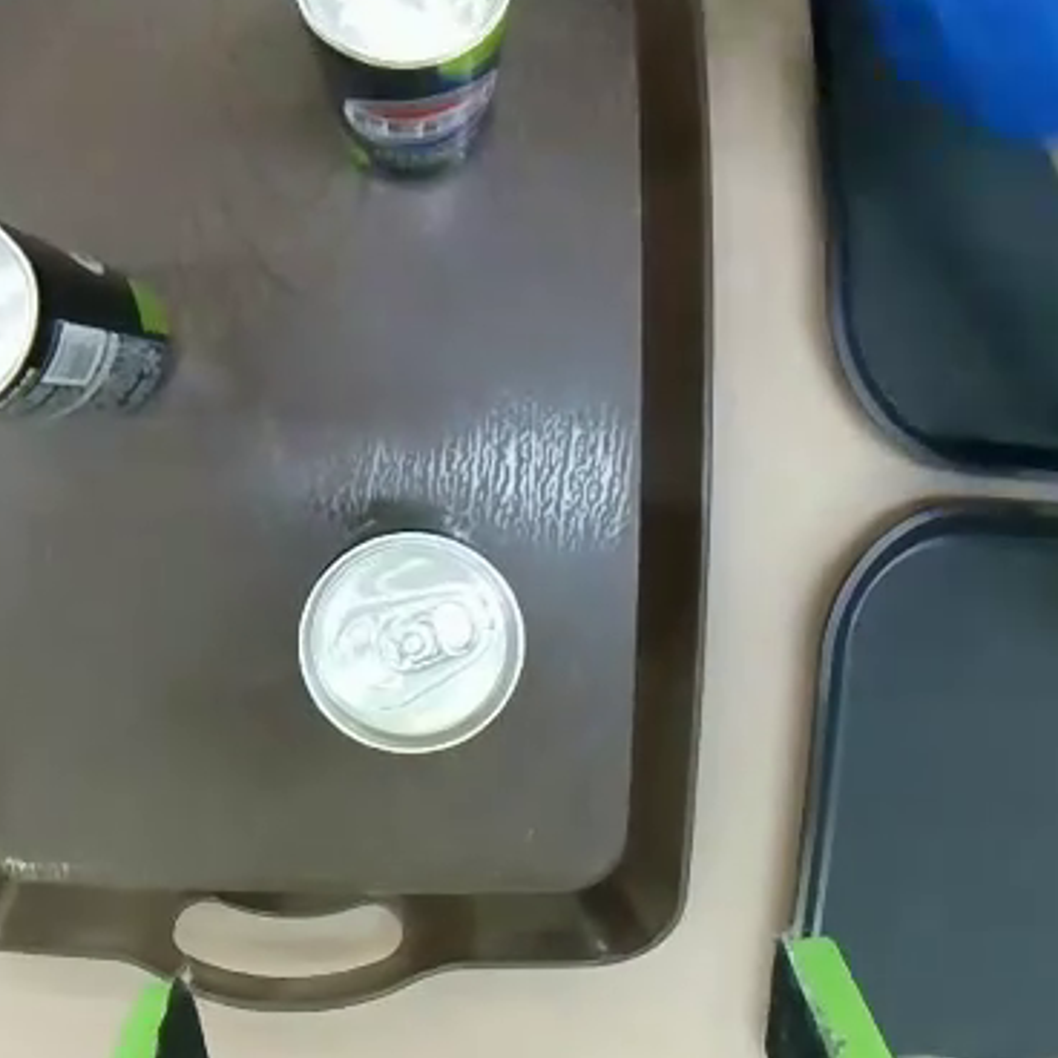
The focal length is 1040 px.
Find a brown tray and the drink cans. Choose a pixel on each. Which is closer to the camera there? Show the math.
Brown tray: at (668, 541), depth ≈ 34.6 cm
Drink cans: at (412, 642), depth ≈ 23.5 cm
Compare the depths: 23.5 < 34.6
Closer to the camera: drink cans
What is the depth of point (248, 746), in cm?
36.7
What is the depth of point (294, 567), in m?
0.353
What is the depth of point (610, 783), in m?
0.371
